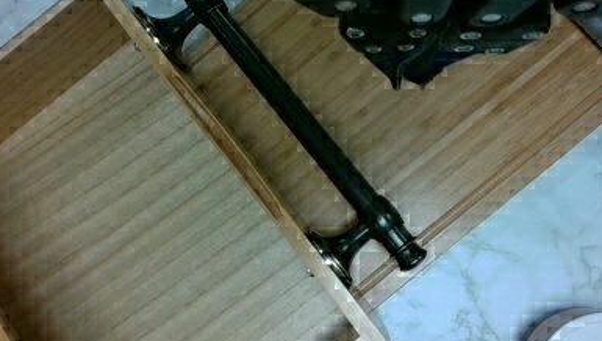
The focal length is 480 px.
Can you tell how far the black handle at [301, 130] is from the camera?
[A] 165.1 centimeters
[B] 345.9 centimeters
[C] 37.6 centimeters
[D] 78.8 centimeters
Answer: C
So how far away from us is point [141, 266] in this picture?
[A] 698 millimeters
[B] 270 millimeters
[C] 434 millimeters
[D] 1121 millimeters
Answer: C
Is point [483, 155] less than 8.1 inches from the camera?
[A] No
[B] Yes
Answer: A
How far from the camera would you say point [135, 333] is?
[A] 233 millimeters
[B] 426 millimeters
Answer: B
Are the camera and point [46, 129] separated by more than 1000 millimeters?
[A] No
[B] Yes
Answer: A
